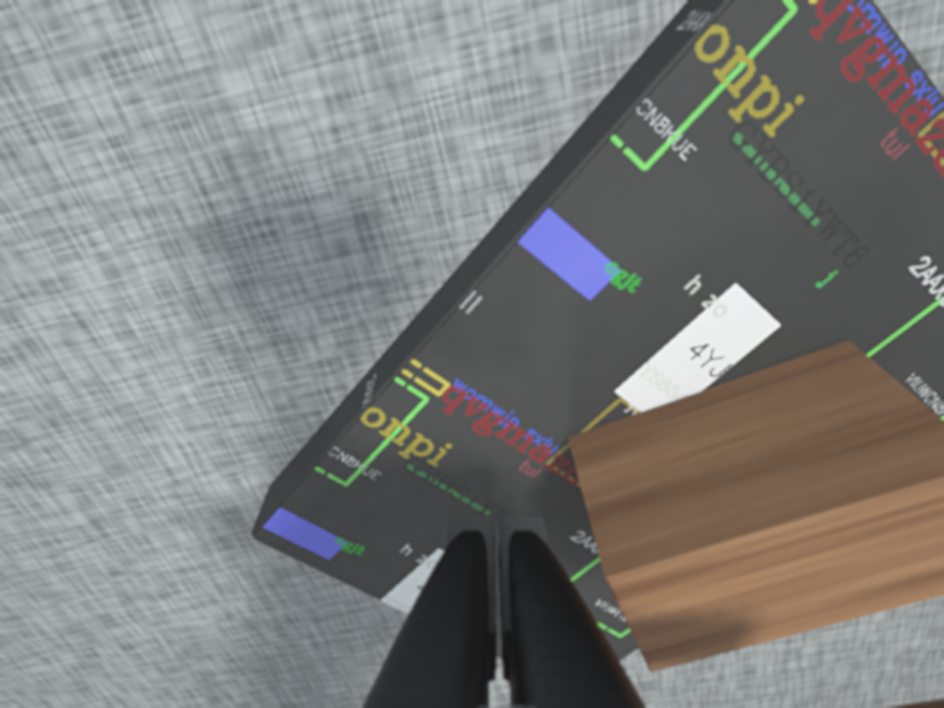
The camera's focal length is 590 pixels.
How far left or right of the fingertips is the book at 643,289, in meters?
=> right: 0.033 m
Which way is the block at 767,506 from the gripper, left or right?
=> right
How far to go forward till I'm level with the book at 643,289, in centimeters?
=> roughly 3.5 cm
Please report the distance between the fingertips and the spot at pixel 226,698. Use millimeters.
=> roughly 193 mm
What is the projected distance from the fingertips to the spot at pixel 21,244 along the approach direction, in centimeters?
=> roughly 5.0 cm
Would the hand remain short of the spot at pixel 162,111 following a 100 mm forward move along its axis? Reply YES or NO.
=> NO
